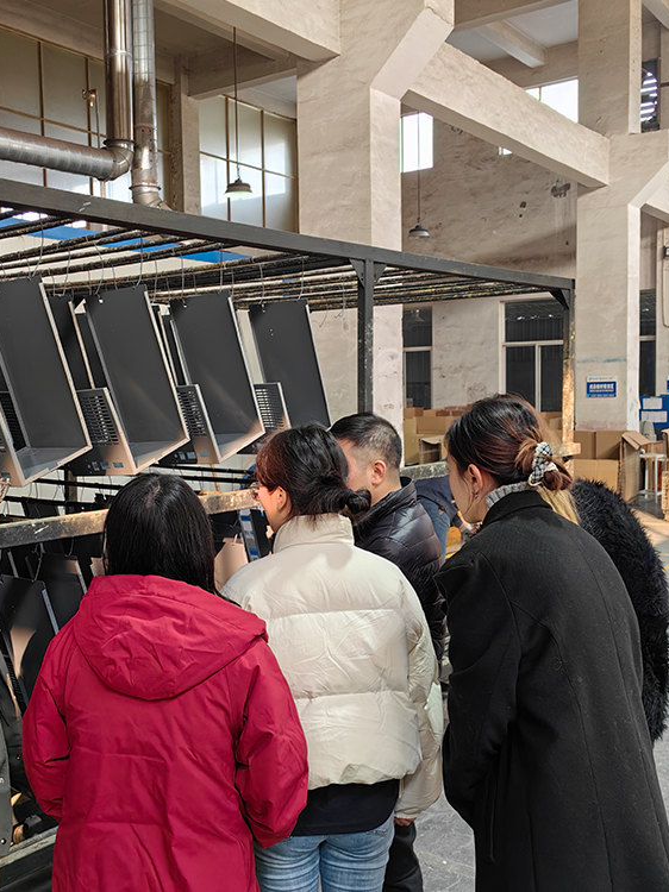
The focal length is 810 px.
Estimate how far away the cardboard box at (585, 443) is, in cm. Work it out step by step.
Edges: (584, 430), (584, 458)
Physical size ≈ 39.7 cm
Size in the image = 458 - 430 = 28 px
Distance = focal length · physical size / size in the image = 810 · 39.7 / 28 = 1148.5 cm
